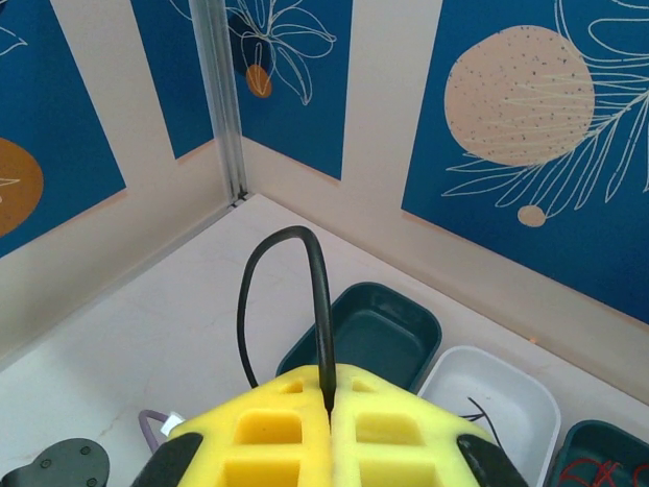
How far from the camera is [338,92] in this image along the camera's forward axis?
0.63 metres

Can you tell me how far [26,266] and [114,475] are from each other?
34.4 centimetres

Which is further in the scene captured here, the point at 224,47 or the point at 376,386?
the point at 224,47

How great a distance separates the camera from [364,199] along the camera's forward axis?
0.73 m

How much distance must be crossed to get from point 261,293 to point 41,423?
1.179ft

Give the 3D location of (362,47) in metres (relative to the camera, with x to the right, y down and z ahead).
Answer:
(0.053, -0.272, 0.564)

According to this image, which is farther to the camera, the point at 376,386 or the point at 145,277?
the point at 145,277

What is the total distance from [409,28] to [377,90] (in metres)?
0.10

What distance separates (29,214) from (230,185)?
399 millimetres

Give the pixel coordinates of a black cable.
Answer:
(317,294)

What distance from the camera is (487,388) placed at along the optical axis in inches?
23.64

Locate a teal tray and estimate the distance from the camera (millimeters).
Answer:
(607, 473), 521 millimeters

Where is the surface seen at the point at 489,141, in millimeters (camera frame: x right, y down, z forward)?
(215, -133, 531)

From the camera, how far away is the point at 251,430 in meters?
0.07

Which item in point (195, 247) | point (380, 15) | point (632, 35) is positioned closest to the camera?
point (632, 35)

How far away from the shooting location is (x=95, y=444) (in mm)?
333

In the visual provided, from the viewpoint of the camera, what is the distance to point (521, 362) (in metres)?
0.64

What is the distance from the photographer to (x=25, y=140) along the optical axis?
0.55 m

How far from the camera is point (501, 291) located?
66.3 centimetres
